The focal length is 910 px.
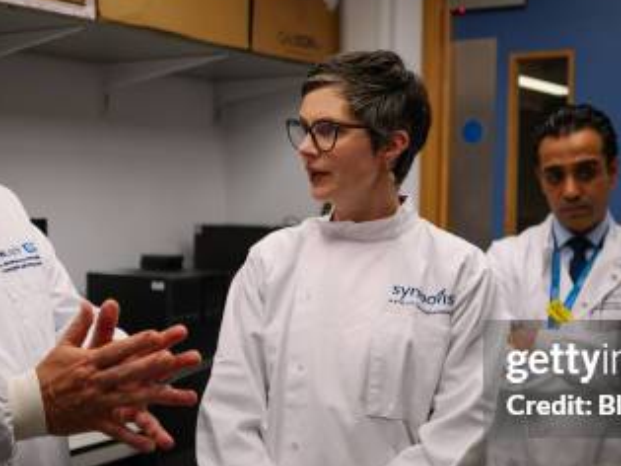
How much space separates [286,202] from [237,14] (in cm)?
82

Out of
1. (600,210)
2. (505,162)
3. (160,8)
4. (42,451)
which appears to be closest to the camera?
(42,451)

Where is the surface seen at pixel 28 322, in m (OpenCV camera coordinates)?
(-0.43, 0.14, 1.42)

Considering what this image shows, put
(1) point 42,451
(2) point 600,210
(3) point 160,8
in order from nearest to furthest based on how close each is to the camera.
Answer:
(1) point 42,451
(2) point 600,210
(3) point 160,8

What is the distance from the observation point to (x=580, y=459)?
1911mm

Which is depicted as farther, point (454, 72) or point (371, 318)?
point (454, 72)

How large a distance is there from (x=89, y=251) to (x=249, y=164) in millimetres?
786

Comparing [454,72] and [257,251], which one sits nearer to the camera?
[257,251]

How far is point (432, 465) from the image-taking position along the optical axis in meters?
1.38

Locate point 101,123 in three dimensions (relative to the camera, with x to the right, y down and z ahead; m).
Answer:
(-0.70, -0.37, 3.14)

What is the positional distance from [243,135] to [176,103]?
1.00ft

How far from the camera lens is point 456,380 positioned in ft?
4.80

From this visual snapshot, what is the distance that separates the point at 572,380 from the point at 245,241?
1514 mm

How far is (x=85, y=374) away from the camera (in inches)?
47.6

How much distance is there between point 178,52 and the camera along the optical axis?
2.96m

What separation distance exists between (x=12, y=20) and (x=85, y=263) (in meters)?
0.91

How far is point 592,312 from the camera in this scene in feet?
6.52

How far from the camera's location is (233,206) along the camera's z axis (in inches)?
144

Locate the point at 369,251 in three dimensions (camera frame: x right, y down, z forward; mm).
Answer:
(102, 32, 1558)

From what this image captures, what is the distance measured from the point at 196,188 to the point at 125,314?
0.83 metres

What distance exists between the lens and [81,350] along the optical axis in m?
1.23

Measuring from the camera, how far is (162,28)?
268 centimetres
